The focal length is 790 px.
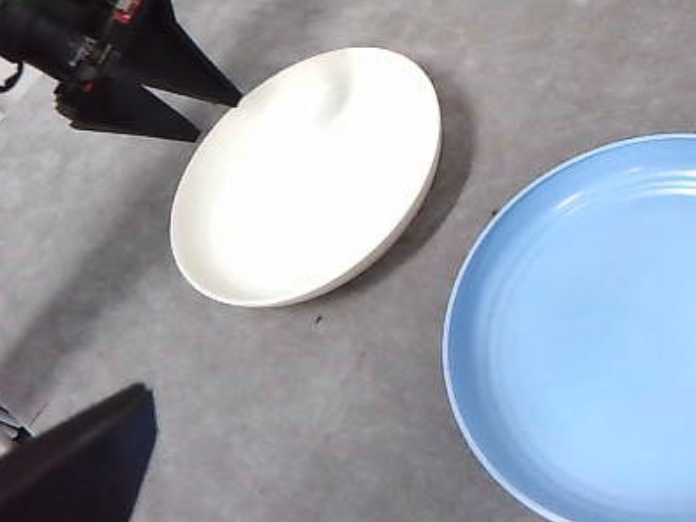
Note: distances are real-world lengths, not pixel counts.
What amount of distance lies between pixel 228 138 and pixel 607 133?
0.887 ft

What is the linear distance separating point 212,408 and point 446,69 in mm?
264

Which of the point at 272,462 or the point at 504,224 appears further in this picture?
the point at 272,462

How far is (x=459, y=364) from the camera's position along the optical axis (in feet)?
1.270

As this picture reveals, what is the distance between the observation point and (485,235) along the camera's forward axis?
0.406 metres

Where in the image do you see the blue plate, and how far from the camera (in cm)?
(670, 323), 35.7 cm

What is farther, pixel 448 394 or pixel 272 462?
pixel 272 462

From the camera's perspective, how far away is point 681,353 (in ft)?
1.144

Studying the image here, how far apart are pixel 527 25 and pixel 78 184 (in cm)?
38.8

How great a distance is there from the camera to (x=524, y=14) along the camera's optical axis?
0.519 m

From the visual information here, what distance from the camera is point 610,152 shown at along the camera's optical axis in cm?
39.8

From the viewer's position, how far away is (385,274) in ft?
1.533

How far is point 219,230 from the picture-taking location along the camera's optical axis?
544mm

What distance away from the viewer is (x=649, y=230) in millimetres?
384

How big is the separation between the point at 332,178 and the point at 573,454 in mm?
250

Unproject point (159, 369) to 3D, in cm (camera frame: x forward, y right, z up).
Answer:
(52.4, -11.7, -6.8)

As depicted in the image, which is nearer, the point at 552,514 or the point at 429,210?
the point at 552,514

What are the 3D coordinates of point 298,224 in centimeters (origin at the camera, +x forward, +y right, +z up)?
(51.8, -3.1, 2.3)
